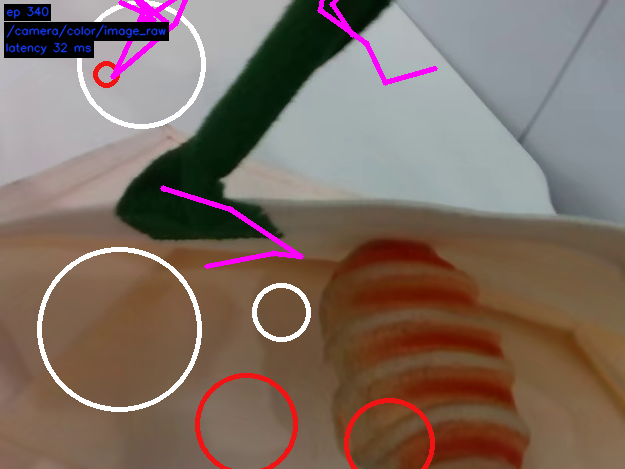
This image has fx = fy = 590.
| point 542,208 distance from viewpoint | 478 mm |
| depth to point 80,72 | 454 mm |
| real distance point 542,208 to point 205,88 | 287 mm |
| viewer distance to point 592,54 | 471 mm |
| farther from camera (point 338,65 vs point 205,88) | point 338,65 |
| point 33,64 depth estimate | 448 mm |
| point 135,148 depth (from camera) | 410 mm |
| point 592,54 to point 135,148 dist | 357 mm |
